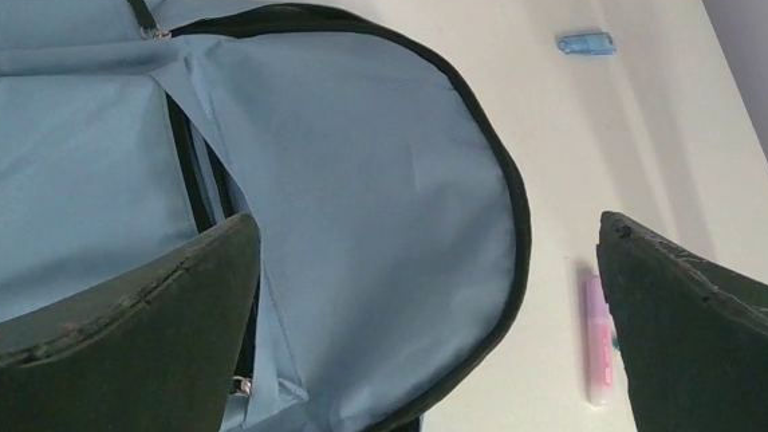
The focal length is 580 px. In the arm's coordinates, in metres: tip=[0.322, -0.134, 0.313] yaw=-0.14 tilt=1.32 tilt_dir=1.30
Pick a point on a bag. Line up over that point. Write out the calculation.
Bag: pixel (73, 140)
Going straight down, the gripper lands at: (225, 335)
Gap right in the image ≈ -0.109 m
Gap up in the image ≈ 0.090 m
Image right, in the arm's axes = (cos(yaw), sin(yaw)) = (cos(-0.14), sin(-0.14)) = (0.990, -0.140)
Image up, in the arm's axes = (-sin(yaw), cos(yaw)) = (0.140, 0.990)
Move = gap right · image right + gap up · image up = -0.109 · (0.990, -0.140) + 0.090 · (0.140, 0.990) = (-0.095, 0.104) m
New position = tip + move = (0.322, -0.134) + (-0.095, 0.104) = (0.227, -0.030) m
Distance to move = √((-0.095)² + 0.104²) = 0.141 m
Lined up before moving (within 0.02 m)? 0.141 ≥ 0.02, so no
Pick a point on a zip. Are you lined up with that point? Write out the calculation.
Zip: pixel (282, 18)
Going straight down, the gripper lands at: (225, 335)
Gap right in the image ≈ -0.001 m
Gap up in the image ≈ 0.217 m
Image right, in the arm's axes = (cos(yaw), sin(yaw)) = (cos(-0.14), sin(-0.14)) = (0.990, -0.140)
Image up, in the arm's axes = (-sin(yaw), cos(yaw)) = (0.140, 0.990)
Move = gap right · image right + gap up · image up = -0.001 · (0.990, -0.140) + 0.217 · (0.140, 0.990) = (0.029, 0.215) m
New position = tip + move = (0.322, -0.134) + (0.029, 0.215) = (0.351, 0.081) m
Distance to move = √(0.029² + 0.215²) = 0.217 m
Lined up (within 0.02 m)? 0.217 ≥ 0.02, so no
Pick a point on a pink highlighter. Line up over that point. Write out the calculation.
Pink highlighter: pixel (594, 328)
Going straight down, the gripper lands at: (225, 335)
Gap right in the image ≈ 0.329 m
Gap up in the image ≈ 0.021 m
Image right, in the arm's axes = (cos(yaw), sin(yaw)) = (cos(-0.14), sin(-0.14)) = (0.990, -0.140)
Image up, in the arm's axes = (-sin(yaw), cos(yaw)) = (0.140, 0.990)
Move = gap right · image right + gap up · image up = 0.329 · (0.990, -0.140) + 0.021 · (0.140, 0.990) = (0.329, -0.025) m
New position = tip + move = (0.322, -0.134) + (0.329, -0.025) = (0.651, -0.159) m
Distance to move = √(0.329² + (-0.025)²) = 0.330 m
Lined up before moving (within 0.02 m)? 0.330 ≥ 0.02, so no
